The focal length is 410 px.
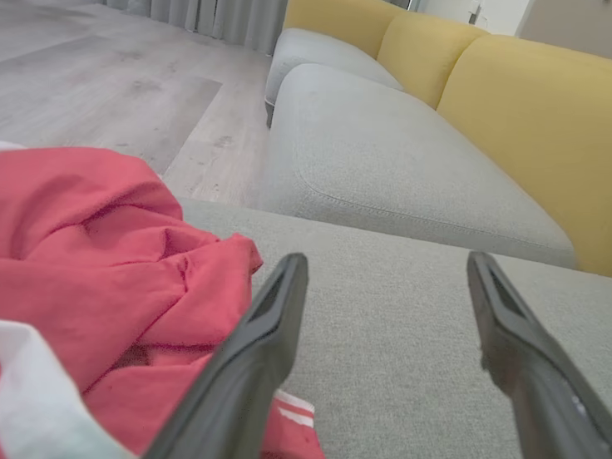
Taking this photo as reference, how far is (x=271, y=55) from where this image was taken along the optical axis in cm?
329.6

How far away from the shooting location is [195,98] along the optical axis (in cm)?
187.3

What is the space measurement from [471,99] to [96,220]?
1.339m

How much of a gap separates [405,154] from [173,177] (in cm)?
72.0

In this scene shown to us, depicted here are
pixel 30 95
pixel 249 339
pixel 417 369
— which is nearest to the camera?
pixel 249 339

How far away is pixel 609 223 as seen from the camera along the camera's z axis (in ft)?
2.179

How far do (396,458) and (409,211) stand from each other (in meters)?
0.441

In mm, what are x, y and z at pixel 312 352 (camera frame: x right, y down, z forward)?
(4, 76, 254)

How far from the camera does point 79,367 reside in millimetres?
158

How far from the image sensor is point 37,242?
0.620 feet

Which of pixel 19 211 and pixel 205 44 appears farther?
pixel 205 44

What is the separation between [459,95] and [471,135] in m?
0.239

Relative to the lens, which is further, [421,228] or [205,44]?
[205,44]

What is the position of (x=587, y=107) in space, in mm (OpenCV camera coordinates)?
(603, -266, 781)

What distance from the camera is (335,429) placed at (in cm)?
21.4

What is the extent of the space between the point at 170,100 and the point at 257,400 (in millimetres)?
1856

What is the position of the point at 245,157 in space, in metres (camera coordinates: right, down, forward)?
(-0.198, -0.245, 1.454)

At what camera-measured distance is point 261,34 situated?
3.289 meters

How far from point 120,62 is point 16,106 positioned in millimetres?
779

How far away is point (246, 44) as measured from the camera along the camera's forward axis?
10.879 ft

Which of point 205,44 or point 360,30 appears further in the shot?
point 205,44

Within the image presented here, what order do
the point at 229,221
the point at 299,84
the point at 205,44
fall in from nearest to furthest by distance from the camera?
1. the point at 229,221
2. the point at 299,84
3. the point at 205,44

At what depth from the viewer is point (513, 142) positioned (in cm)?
100.5
